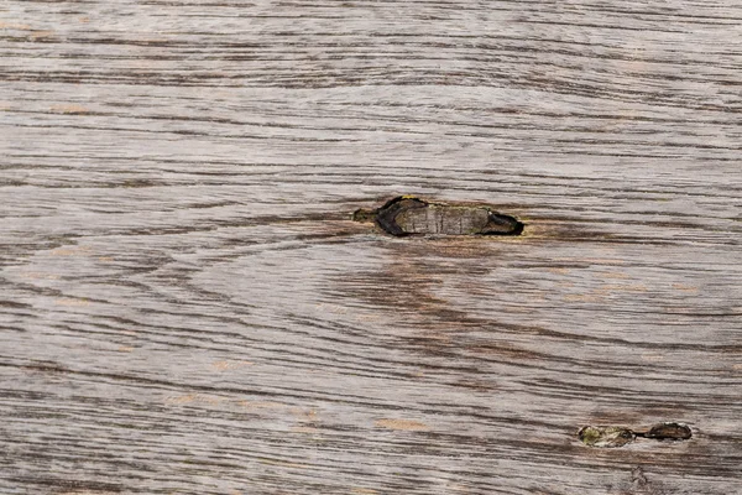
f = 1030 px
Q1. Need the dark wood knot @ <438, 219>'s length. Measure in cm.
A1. roughly 3.5 centimetres

